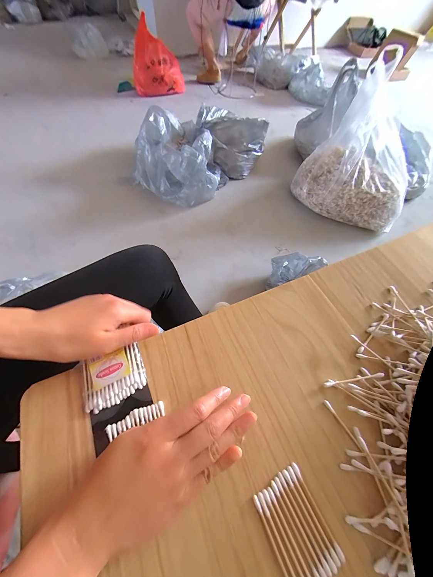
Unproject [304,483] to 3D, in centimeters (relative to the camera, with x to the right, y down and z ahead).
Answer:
(8.2, 18.1, 19.9)

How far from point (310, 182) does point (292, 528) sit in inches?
48.03

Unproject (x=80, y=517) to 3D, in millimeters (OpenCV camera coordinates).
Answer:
(-98, 166, 155)

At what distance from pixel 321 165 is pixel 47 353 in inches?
48.46

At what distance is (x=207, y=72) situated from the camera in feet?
6.472

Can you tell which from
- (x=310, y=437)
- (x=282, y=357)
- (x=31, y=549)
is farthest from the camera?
(x=282, y=357)

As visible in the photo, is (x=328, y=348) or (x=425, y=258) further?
(x=425, y=258)

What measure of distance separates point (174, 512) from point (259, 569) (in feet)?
0.271

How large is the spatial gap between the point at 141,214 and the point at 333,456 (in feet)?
3.818

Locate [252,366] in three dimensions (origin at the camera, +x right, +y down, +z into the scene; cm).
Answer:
(4.2, 9.3, 25.5)

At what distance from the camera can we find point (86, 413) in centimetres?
22.3

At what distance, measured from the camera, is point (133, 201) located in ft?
3.819

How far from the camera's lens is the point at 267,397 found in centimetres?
23.8

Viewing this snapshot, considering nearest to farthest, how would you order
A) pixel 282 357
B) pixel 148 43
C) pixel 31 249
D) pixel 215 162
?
pixel 282 357 < pixel 31 249 < pixel 215 162 < pixel 148 43

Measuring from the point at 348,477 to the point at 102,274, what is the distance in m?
0.409

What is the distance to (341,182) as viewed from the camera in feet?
3.190

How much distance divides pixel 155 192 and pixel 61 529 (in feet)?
3.951

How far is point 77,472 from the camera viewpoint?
0.653 ft

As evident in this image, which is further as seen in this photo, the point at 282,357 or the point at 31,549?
the point at 282,357

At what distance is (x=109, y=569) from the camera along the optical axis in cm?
17.2

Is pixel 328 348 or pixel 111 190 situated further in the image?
pixel 111 190

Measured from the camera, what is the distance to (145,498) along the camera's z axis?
16.4 centimetres

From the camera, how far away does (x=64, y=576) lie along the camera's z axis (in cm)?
14.0
